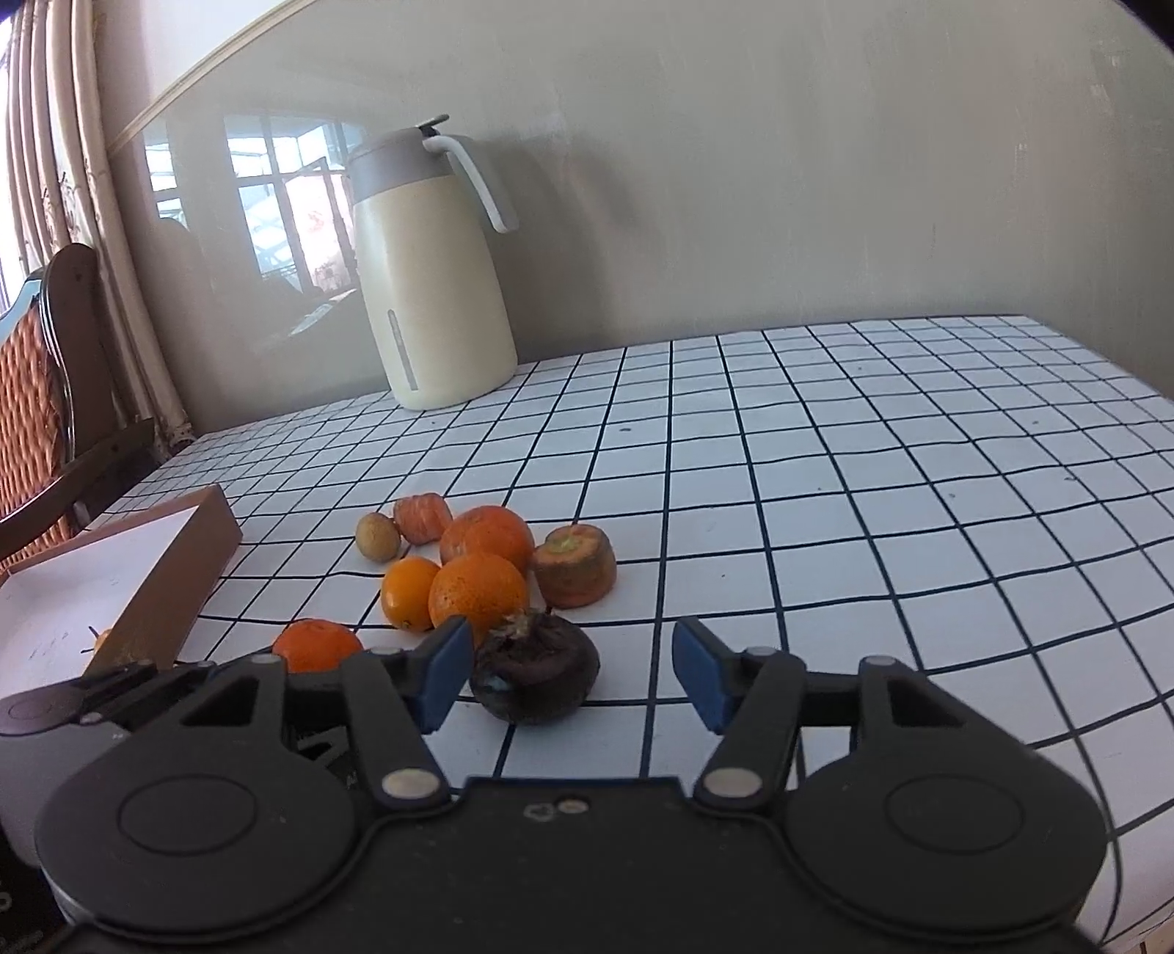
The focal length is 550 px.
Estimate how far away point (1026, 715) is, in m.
0.122
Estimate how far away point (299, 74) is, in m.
0.467
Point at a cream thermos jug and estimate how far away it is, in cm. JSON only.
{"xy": [425, 266], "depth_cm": 45.1}
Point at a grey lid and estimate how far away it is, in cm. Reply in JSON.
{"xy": [385, 164], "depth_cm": 40.7}
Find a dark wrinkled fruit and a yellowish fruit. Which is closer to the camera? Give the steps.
Dark wrinkled fruit: at (536, 667), depth ≈ 17.3 cm
Yellowish fruit: at (376, 538), depth ≈ 28.4 cm
Comparison: 17.3 < 28.4
Closer: dark wrinkled fruit
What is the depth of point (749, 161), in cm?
46.7
